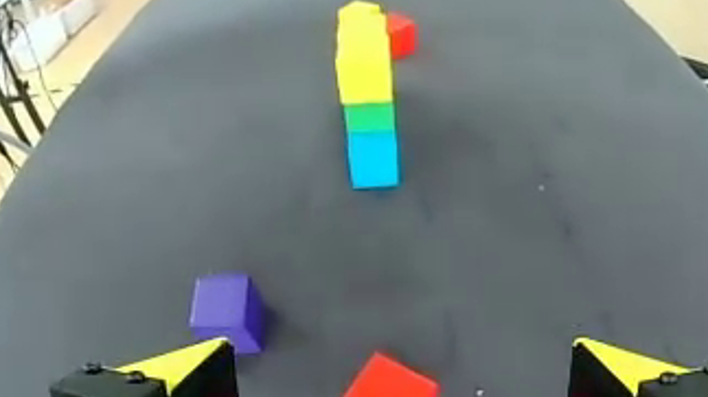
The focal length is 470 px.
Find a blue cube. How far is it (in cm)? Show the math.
Pixel: (373, 165)
Edges: (373, 132), (373, 187)
Apparent size = 187 - 132 = 55 px
Physical size: about 3.6 cm
Depth = focal length * physical size / apparent size = 470 * 3.6 / 55 = 30.8 cm
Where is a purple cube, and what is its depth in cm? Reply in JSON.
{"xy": [226, 310], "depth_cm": 20.1}
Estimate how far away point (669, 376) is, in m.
0.07
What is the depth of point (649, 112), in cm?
35.6
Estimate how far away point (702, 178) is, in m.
0.30
